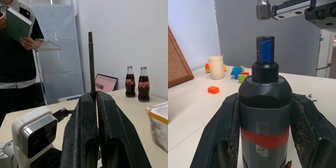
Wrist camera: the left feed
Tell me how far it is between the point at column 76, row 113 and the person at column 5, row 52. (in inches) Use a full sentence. The segment joining the point at column 76, row 113 and the person at column 5, row 52 has a length of 37.1 inches.
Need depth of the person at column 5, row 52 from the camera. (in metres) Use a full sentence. From where the picture was taken, the person at column 5, row 52 is about 0.848 metres away.
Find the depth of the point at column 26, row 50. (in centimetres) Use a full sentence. The depth of the point at column 26, row 50 is 90.5 centimetres.
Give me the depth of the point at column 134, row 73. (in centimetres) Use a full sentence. The point at column 134, row 73 has a depth from the camera of 86.0 centimetres.
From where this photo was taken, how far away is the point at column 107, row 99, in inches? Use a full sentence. The z-distance from the camera to the point at column 107, row 99 is 3.2 inches.
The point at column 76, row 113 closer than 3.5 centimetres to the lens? no
